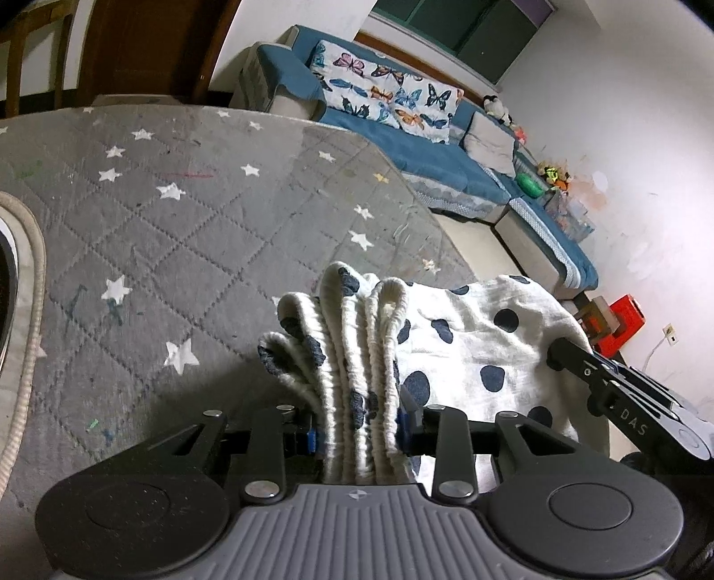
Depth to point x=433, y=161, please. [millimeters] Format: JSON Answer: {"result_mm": 1723}
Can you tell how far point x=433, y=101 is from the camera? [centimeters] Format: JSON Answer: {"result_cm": 190.3}
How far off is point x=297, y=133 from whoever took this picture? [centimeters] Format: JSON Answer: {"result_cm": 42.8}
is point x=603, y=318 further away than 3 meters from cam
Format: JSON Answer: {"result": false}
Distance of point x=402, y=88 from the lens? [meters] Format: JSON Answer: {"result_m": 1.752}
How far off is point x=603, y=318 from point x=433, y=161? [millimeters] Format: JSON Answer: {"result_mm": 1383}
